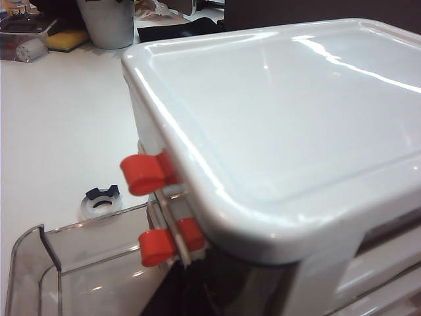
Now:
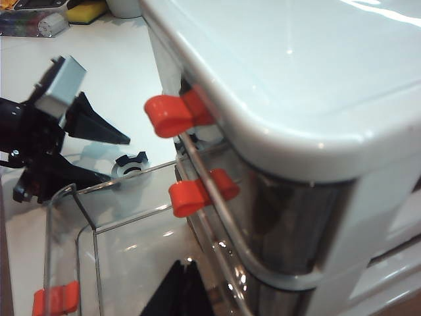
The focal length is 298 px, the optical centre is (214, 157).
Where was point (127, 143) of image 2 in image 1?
[100, 174]
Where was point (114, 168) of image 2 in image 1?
[83, 200]
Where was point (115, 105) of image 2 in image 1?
[90, 135]
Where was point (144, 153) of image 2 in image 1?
[116, 186]
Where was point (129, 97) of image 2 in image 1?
[105, 128]
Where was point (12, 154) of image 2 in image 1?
out of view
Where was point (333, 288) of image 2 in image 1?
out of view
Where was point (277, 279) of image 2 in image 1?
out of view
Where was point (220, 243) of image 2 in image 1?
hidden
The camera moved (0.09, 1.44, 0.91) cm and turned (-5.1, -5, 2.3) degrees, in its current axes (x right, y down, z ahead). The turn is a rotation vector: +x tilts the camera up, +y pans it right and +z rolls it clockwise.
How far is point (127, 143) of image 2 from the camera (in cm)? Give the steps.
In image 1: (100, 174)
Lens distortion: small
Corrected for the turn = (100, 174) rotated by (5.1, 5, -2.3) degrees = (129, 151)
Parallax in y = 151 - 143 = 8 px, too small to triangulate
Depth by eye ≈ 42.1 cm
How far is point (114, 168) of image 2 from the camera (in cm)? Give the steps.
In image 1: (83, 200)
Lens distortion: small
Corrected for the turn = (83, 200) rotated by (5.1, 5, -2.3) degrees = (115, 177)
Parallax in y = 177 - 168 = 9 px, too small to triangulate
Depth by eye ≈ 39.8 cm
